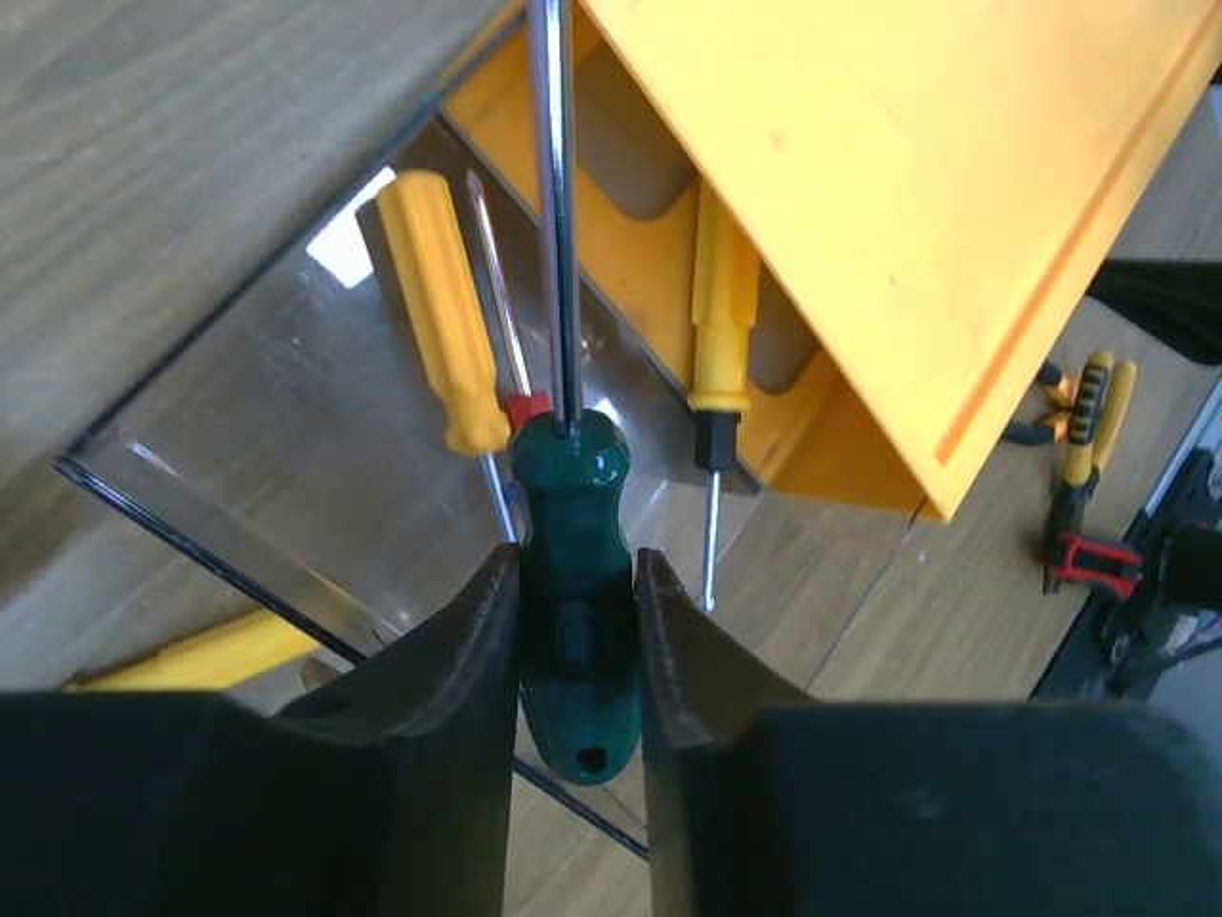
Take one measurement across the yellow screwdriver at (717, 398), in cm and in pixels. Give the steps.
Actual size ≈ 1.7 cm
Opposite edges: (689, 397), (746, 400)
Size in pixels = √((746 - 689)² + (400 - 397)²) = 57 px
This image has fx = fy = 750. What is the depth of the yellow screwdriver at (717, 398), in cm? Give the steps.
Distance = focal length × actual size / size in pixels = 750 × 1.7 / 57 = 22.4 cm
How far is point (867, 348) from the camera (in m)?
0.179
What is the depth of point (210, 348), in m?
0.235
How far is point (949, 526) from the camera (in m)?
0.441
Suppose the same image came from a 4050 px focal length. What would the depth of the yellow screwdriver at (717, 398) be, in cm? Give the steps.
Distance = focal length × actual size / size in pixels = 4050 × 1.7 / 57 = 120.8 cm
